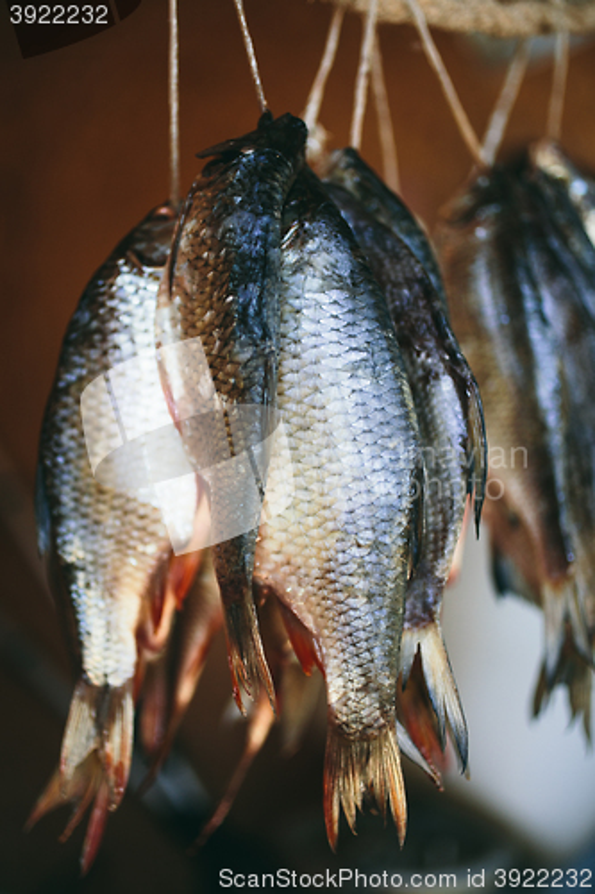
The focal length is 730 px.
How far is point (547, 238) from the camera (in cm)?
28.2
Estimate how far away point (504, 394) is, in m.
0.272
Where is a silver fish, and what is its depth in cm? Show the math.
Position in the image: (106, 517)
Edge pixels: (84, 866), (154, 211)
Size in pixels = sqrt((154 - 84)^2 + (866 - 211)^2) = 659 px
Actual size: about 19.0 cm
Depth = focal length * actual size / size in pixels = 730 * 19.0 / 659 = 21.0 cm
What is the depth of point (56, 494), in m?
0.211
